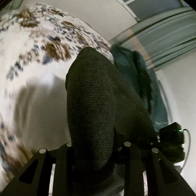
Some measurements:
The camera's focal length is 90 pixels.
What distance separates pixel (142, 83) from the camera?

51.3 cm

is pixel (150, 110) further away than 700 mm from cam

No

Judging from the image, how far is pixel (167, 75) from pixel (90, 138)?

146.5 cm

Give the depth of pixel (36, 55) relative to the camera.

27.0 cm

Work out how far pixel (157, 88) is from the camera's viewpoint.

46.0 cm

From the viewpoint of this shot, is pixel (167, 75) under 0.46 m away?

No

